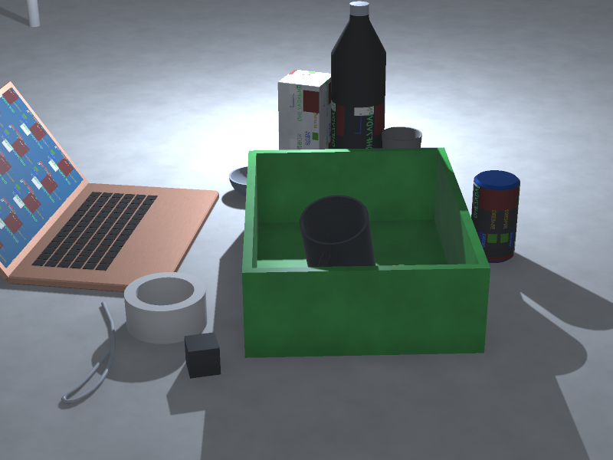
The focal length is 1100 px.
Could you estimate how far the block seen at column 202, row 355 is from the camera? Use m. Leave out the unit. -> 1.33
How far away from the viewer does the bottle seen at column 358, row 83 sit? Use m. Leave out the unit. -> 1.74
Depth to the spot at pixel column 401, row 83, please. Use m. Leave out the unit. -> 2.36
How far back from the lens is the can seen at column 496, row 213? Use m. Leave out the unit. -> 1.57
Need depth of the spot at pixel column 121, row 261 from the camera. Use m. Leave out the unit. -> 1.59
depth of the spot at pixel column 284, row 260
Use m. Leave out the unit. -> 1.61
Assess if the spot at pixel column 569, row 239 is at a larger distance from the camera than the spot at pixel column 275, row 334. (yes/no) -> yes
